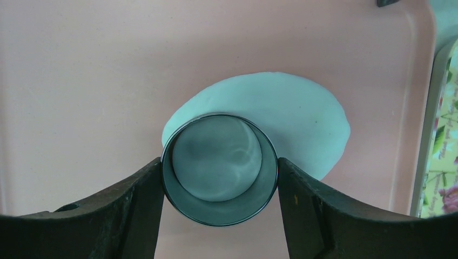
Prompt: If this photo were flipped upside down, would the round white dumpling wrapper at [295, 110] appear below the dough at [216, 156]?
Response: yes

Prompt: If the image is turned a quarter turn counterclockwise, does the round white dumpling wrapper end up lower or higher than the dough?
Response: higher

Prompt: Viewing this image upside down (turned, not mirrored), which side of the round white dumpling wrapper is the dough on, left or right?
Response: right

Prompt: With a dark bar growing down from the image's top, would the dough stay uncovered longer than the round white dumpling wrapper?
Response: yes

